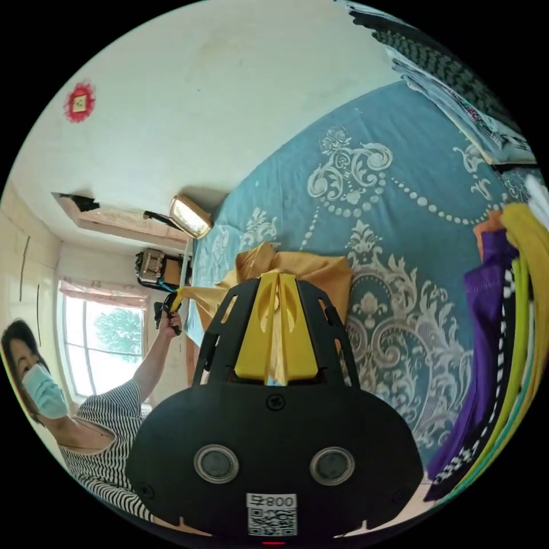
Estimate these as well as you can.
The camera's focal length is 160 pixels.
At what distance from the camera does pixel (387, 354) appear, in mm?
Pixel (387, 354) sits about 227 mm away.
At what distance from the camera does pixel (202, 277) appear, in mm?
Pixel (202, 277) sits about 1154 mm away.
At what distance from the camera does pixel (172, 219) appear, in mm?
Pixel (172, 219) sits about 1194 mm away.
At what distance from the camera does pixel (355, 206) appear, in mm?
Pixel (355, 206) sits about 319 mm away.
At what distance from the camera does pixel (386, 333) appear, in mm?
Pixel (386, 333) sits about 237 mm away.
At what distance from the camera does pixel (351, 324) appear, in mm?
Pixel (351, 324) sits about 294 mm away.
